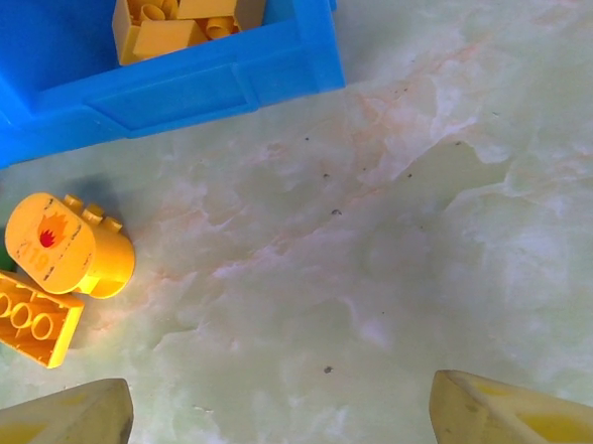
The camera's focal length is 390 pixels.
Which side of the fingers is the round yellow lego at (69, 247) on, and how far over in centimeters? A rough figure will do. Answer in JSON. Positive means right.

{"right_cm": -10}

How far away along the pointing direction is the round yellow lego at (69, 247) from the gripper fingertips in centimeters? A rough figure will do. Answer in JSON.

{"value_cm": 10}

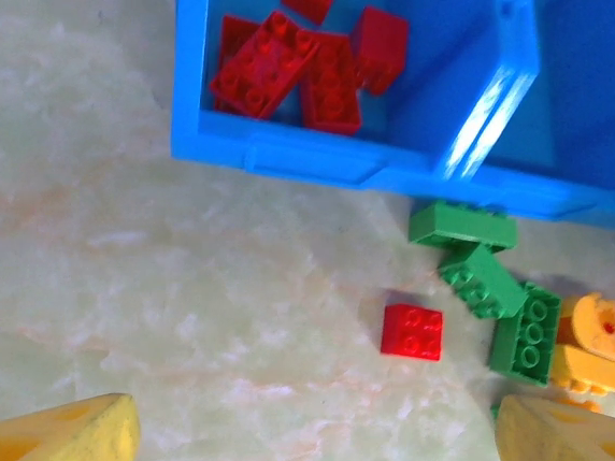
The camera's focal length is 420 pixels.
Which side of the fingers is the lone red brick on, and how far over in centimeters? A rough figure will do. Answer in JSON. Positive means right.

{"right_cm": 6}

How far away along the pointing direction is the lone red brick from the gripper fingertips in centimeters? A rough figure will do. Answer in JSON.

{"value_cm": 13}

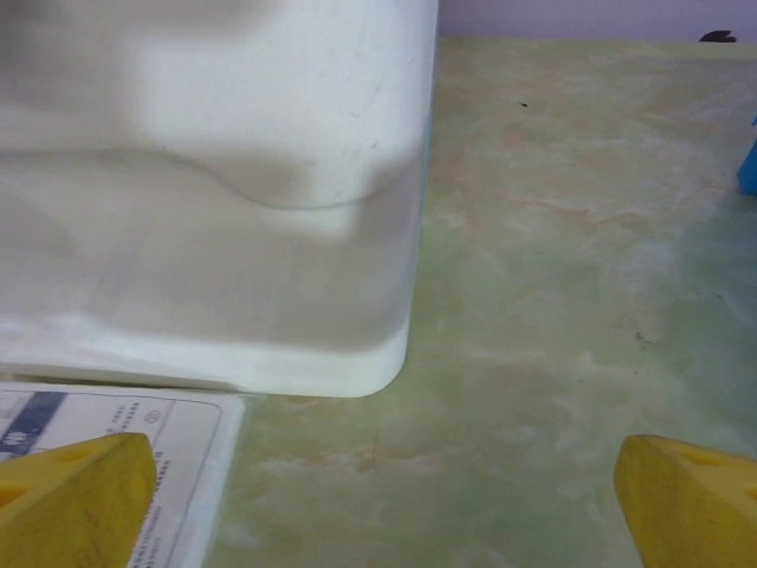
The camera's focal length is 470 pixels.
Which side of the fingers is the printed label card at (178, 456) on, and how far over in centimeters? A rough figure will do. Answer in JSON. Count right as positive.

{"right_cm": -7}

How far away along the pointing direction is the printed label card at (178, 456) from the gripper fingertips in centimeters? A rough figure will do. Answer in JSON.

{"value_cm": 3}

